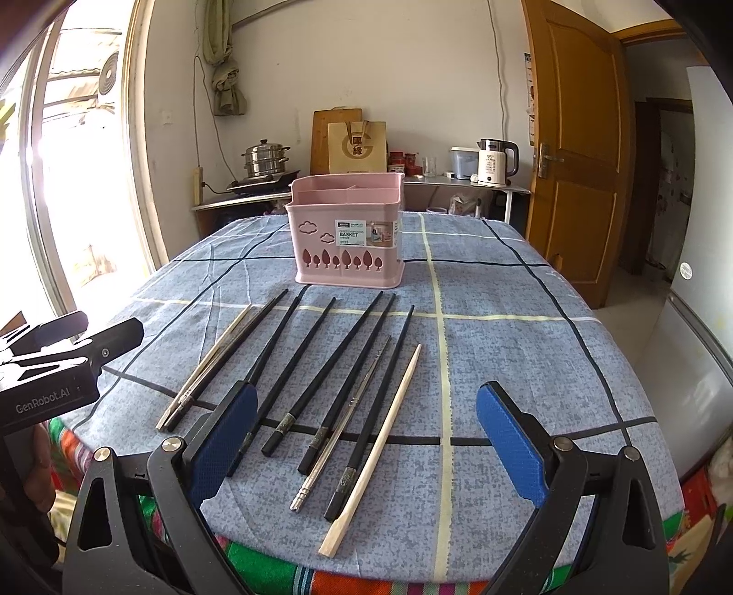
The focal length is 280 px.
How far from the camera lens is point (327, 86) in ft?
4.448

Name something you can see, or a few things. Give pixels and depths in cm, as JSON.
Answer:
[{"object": "chopsticks", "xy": [327, 367], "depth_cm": 24.0}, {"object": "blue checked tablecloth", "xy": [526, 366], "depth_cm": 22.3}]

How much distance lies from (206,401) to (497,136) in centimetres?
189.4

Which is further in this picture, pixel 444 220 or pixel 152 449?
pixel 444 220

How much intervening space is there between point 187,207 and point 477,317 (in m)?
1.641

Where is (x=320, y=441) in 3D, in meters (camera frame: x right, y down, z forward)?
(-0.030, 0.090, 0.173)

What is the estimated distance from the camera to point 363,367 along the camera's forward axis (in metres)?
0.242

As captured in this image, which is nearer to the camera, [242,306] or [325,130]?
[242,306]

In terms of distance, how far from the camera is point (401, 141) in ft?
4.909

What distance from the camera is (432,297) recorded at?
33.2 cm

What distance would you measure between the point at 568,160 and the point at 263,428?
1.638m

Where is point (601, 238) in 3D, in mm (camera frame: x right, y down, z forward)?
(1448, -422, 1228)

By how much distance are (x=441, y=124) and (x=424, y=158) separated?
0.256m

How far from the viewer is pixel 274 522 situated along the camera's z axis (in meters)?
0.123

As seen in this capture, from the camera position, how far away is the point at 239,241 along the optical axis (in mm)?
570

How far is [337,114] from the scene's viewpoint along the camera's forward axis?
142.8 centimetres

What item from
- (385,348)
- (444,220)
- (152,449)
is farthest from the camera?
(444,220)

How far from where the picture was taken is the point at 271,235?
587 mm
